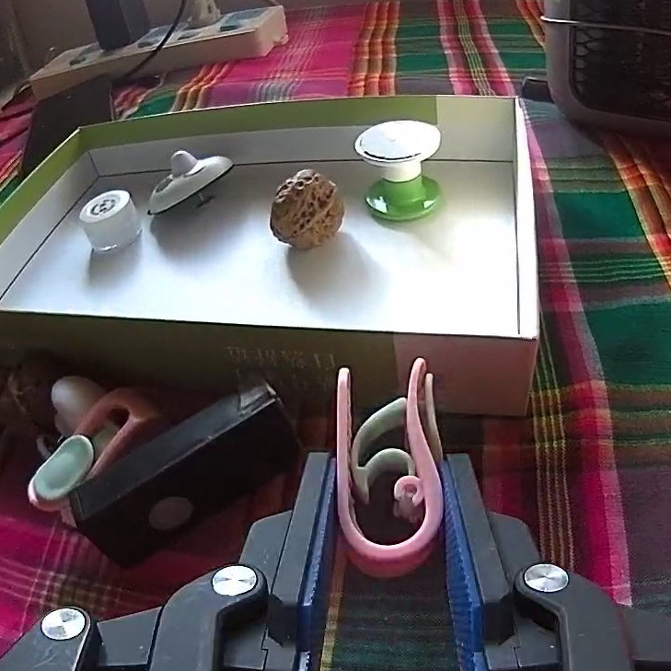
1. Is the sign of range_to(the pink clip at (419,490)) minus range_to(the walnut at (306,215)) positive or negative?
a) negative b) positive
a
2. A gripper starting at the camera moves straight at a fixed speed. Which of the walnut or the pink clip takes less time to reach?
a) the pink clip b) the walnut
a
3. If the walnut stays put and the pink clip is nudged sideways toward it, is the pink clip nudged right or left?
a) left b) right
a
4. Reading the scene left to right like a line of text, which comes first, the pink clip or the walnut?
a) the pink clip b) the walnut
b
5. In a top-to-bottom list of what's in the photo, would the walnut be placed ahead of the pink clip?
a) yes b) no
a
